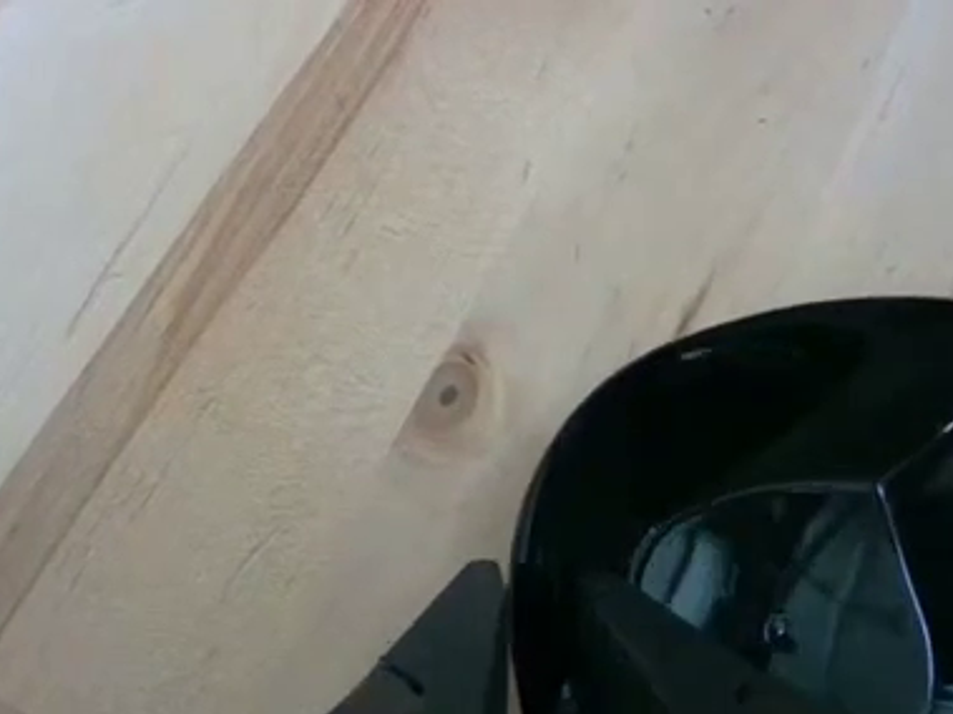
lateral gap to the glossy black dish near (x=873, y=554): 44 mm to the right
